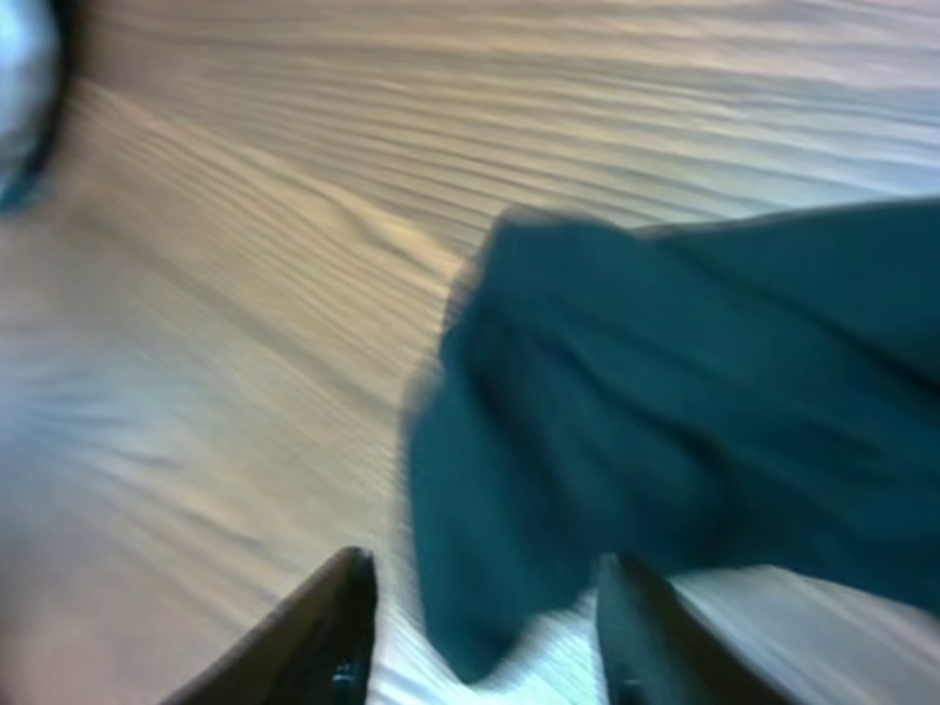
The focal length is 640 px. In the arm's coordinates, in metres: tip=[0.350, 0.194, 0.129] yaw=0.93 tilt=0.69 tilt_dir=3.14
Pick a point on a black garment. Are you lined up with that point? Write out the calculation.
Black garment: pixel (799, 392)
Where the gripper would land if lowered straight down: (657, 496)
Offset right in the image: about 0.043 m
Offset up in the image: about 0.034 m
Image right, in the arm's axes = (cos(yaw), sin(yaw)) = (cos(0.93), sin(0.93)) = (0.598, 0.802)
Image up, in the arm's axes = (-sin(yaw), cos(yaw)) = (-0.802, 0.598)
Move = offset right * image right + offset up * image up = 0.043 * (0.598, 0.802) + 0.034 * (-0.802, 0.598) = (-0.002, 0.055) m
Goal = tip + move = (0.350, 0.194) + (-0.002, 0.055) = (0.348, 0.249) m
Length of the move = sqrt((-0.002)^2 + 0.055^2) = 0.055 m
Lined up (within 0.02 m)? 0.055 >= 0.02, so no
